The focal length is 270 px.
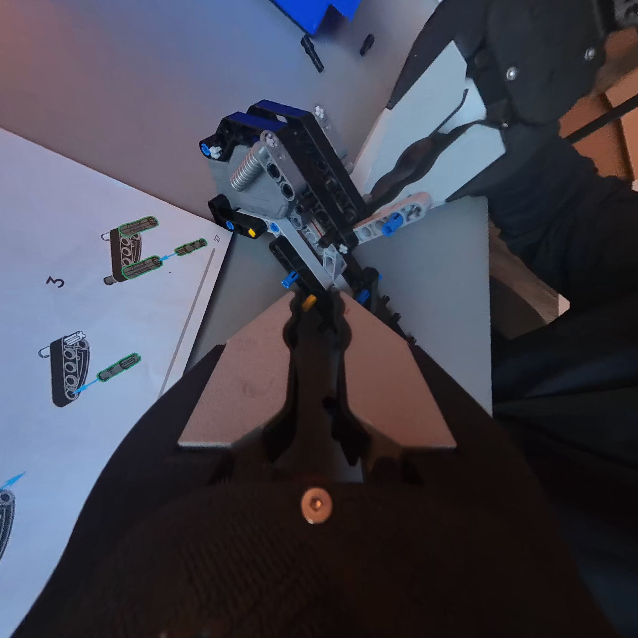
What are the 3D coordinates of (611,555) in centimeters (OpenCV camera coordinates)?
(19.9, 16.1, 18.2)

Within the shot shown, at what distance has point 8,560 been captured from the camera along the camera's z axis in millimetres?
87

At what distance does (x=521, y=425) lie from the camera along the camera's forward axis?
0.266 meters

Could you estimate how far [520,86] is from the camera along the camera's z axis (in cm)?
13.8

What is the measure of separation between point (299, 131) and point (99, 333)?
0.382ft

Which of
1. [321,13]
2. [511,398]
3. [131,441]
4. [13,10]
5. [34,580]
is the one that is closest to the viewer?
[131,441]

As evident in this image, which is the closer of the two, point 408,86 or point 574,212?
point 408,86

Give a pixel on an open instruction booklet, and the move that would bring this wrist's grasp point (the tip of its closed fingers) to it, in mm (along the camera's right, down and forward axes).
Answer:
(86,276), offset (-98, -3, -39)

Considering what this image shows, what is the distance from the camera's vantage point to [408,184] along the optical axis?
0.153 metres

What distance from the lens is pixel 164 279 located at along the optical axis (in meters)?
0.127

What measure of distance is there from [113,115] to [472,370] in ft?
0.952

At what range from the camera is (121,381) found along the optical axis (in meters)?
0.111

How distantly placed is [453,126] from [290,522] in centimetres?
21.7

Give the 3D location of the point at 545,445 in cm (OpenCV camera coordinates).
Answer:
(20.6, 11.6, 24.4)

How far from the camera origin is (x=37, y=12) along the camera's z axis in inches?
4.91

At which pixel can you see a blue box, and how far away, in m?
(317, 10), 0.195 m

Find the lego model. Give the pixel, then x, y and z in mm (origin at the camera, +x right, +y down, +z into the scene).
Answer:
(293, 179), at (-10, -53, 101)

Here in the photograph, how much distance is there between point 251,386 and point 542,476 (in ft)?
0.941

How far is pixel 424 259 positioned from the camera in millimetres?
228

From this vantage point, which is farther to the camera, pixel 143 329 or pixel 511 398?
pixel 511 398
